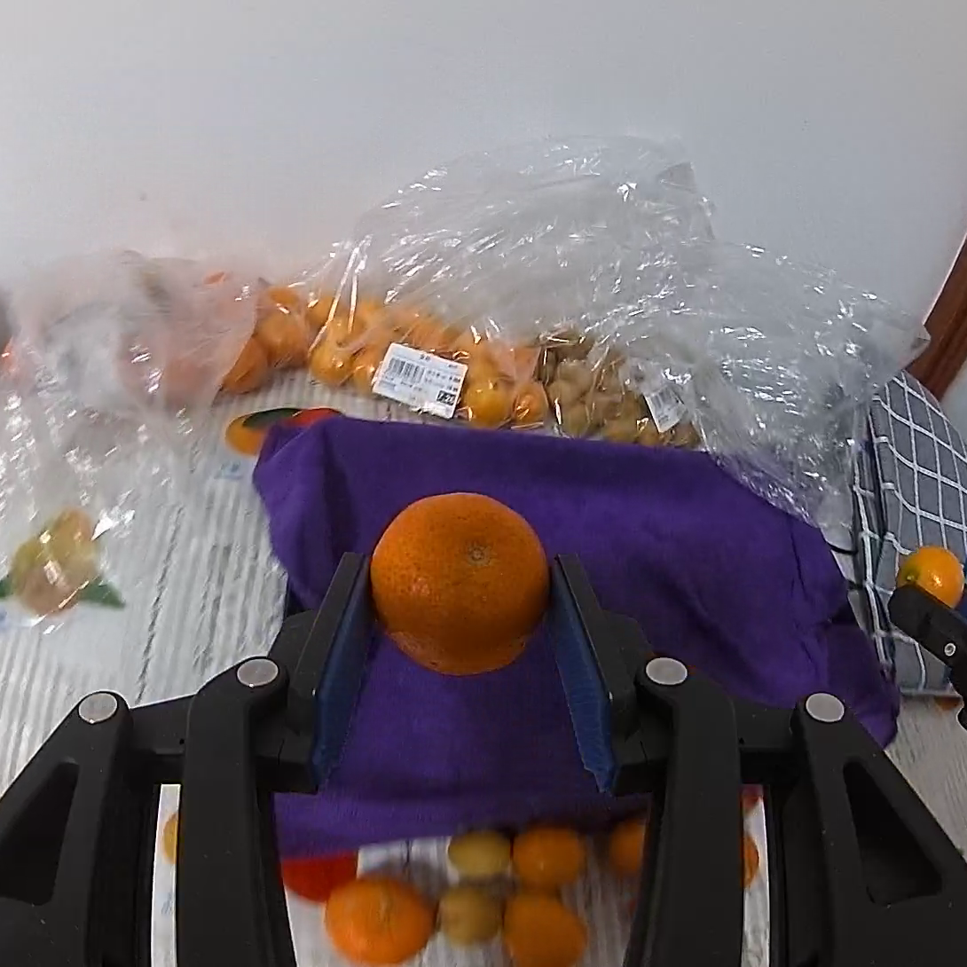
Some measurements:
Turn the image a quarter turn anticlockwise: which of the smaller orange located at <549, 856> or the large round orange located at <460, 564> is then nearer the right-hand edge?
the smaller orange
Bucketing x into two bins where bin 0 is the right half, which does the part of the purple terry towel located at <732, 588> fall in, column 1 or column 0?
column 0
